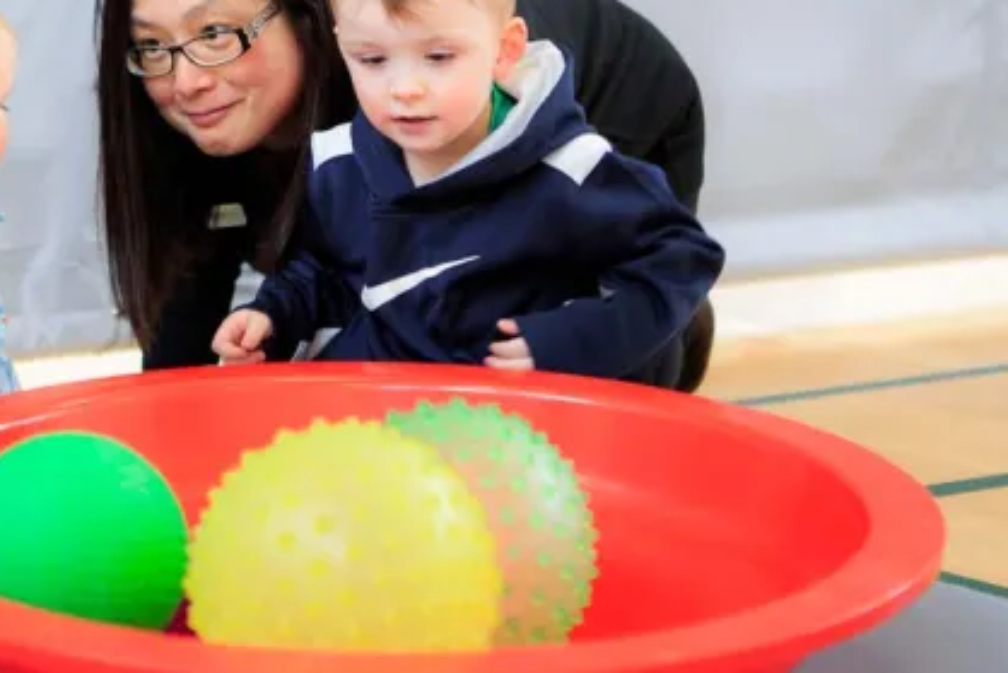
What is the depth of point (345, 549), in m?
0.928
